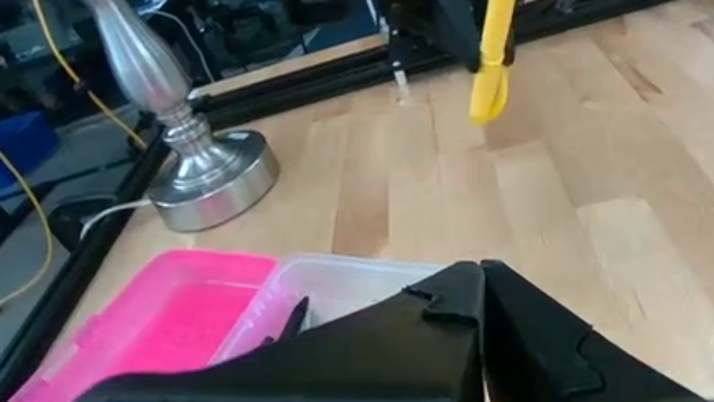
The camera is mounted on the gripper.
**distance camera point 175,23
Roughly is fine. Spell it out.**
one hundred ninety-four centimetres

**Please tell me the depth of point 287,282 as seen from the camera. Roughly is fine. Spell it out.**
thirty-seven centimetres

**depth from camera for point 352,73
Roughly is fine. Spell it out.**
sixty-six centimetres

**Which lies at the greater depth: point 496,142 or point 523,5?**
point 523,5

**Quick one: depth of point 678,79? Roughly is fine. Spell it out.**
forty-five centimetres

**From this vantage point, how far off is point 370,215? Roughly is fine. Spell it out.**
forty-five centimetres

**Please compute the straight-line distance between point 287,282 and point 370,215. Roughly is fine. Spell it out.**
eleven centimetres

